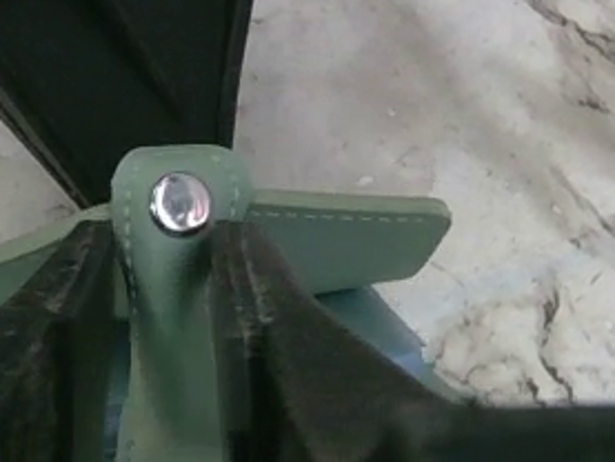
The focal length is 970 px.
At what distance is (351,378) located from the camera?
0.087m

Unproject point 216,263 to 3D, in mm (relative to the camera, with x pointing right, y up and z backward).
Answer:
(-12, -4, -129)

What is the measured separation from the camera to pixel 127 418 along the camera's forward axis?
0.147 meters

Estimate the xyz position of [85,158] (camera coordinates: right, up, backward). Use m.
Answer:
(-0.040, 0.013, -0.168)

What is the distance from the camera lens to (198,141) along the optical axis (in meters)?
0.177

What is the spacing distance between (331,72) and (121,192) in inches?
5.06

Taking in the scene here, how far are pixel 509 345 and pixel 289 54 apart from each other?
97 mm

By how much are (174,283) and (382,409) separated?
0.218ft

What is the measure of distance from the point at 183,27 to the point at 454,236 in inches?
3.76

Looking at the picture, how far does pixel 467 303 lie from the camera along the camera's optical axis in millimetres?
228

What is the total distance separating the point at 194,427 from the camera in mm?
147

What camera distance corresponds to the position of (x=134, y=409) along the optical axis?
0.146 meters

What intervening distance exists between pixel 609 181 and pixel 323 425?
191mm

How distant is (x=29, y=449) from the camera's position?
0.099m

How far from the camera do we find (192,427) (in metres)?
0.147

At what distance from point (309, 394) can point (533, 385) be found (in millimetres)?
145

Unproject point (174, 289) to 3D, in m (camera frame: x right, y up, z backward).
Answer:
(-0.020, -0.008, -0.141)

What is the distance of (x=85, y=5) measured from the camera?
15.9cm
